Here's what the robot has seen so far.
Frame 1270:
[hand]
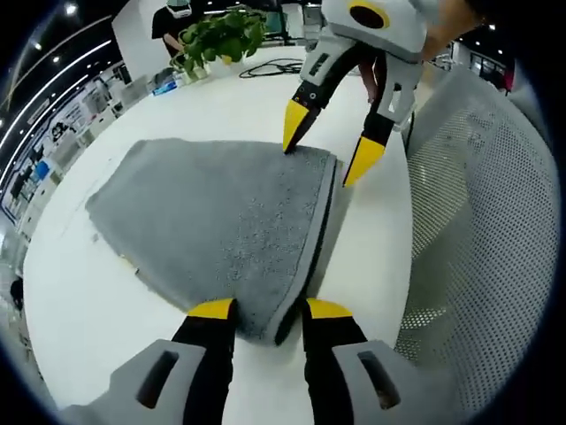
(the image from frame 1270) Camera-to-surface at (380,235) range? Estimated at 14.8 cm.
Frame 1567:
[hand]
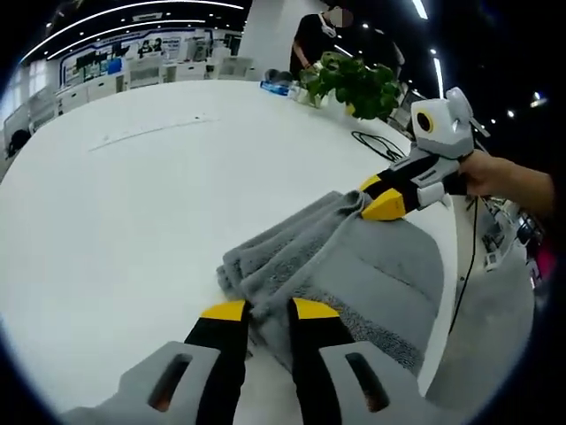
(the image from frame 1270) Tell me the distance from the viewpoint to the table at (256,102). Estimated at 33.0 cm.
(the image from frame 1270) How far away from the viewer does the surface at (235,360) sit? About 10.4 cm.
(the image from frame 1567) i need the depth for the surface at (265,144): Roughly 31.5 cm.
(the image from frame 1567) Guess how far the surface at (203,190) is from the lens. Roughly 20.1 cm from the viewpoint.
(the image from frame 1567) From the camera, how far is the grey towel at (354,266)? Somewhere near 14.1 cm.
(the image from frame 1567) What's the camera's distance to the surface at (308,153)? The depth is 33.4 cm.
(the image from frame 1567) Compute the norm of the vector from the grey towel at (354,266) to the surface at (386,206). Around 7.6 cm.
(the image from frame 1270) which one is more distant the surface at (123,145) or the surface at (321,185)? Looks like the surface at (123,145).
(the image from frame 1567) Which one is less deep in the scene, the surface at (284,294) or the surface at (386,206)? It's the surface at (284,294).
